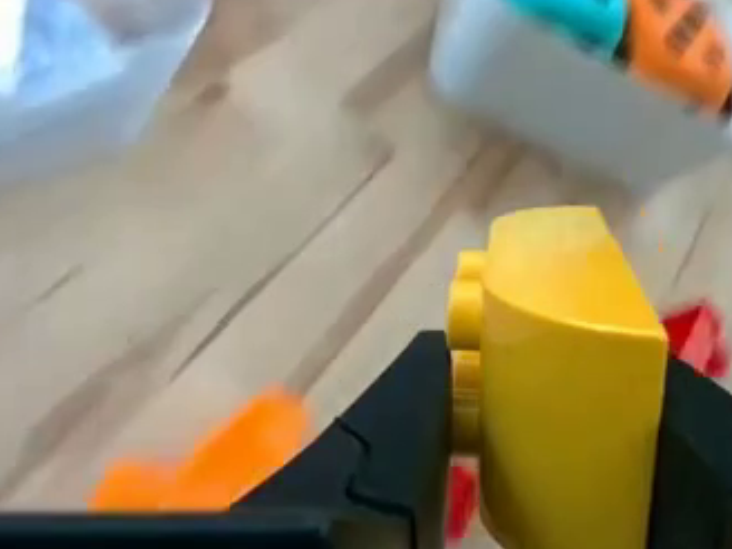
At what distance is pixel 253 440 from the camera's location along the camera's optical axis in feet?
0.856

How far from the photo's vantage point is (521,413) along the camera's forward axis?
0.274 feet

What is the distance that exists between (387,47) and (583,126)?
0.123m

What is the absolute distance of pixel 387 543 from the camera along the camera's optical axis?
58 millimetres

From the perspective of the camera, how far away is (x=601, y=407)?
0.253 ft

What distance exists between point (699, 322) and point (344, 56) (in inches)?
9.65

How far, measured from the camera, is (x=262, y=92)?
0.366 m

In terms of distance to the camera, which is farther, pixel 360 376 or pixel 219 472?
pixel 360 376

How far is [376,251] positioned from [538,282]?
0.863 feet

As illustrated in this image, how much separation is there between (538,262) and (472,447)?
27 mm

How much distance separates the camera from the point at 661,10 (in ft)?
1.329

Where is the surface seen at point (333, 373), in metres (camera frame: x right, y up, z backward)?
(-0.013, -0.042, -0.318)

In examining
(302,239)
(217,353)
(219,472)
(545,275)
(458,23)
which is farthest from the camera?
(458,23)

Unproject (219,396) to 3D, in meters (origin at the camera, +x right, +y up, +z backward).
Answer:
(-0.056, -0.047, -0.295)

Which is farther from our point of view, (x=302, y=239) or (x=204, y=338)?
(x=302, y=239)

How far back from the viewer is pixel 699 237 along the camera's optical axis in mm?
467

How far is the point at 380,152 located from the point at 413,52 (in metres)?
0.084

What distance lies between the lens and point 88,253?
297 millimetres

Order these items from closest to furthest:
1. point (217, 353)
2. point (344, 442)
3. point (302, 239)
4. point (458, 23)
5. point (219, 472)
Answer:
point (344, 442) → point (219, 472) → point (217, 353) → point (302, 239) → point (458, 23)

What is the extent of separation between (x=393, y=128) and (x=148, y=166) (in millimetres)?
133

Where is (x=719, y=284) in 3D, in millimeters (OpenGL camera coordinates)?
(232, -7, -452)

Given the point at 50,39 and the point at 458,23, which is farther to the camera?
the point at 458,23

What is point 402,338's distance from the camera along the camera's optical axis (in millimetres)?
339
